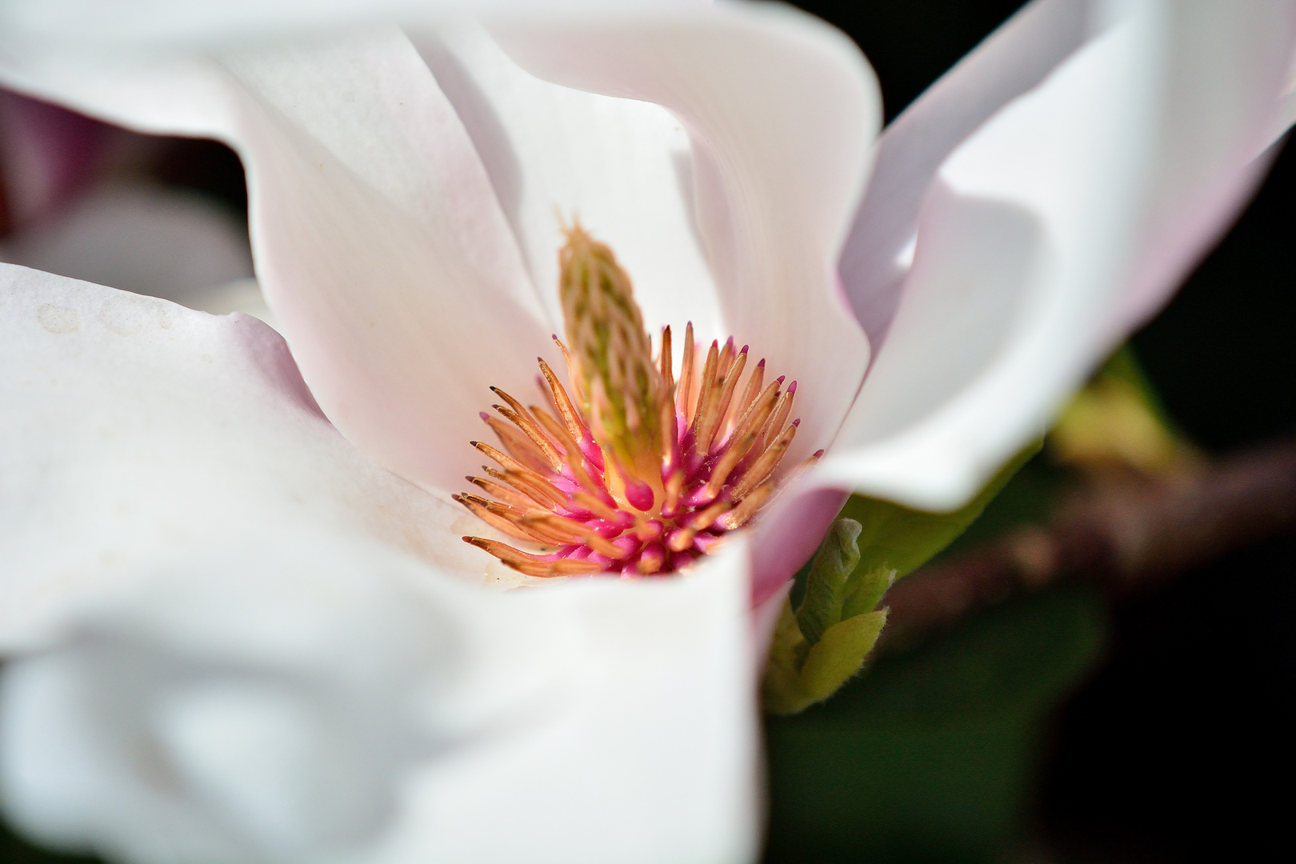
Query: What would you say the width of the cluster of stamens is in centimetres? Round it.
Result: 3 cm
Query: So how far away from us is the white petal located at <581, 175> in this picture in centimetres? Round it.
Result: 14 cm
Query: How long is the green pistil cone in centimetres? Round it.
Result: 2 cm
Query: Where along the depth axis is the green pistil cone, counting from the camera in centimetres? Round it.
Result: 13 cm
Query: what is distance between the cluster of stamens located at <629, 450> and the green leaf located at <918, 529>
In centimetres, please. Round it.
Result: 2 cm
